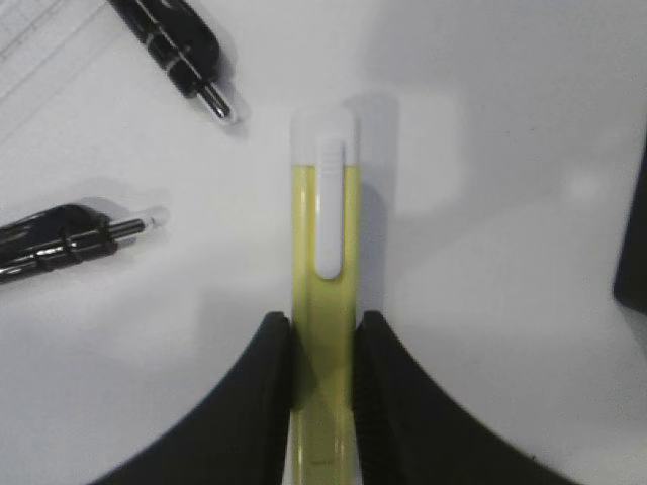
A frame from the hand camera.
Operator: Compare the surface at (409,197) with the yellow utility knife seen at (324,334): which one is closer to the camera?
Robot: The yellow utility knife seen at (324,334)
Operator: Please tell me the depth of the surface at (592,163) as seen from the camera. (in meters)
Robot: 0.146 m
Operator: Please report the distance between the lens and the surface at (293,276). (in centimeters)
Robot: 11.1 cm
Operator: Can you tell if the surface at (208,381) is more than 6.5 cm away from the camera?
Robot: Yes
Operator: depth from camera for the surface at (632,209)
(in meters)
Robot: 0.148 m
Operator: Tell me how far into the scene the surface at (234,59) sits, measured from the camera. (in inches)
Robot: 5.3 in
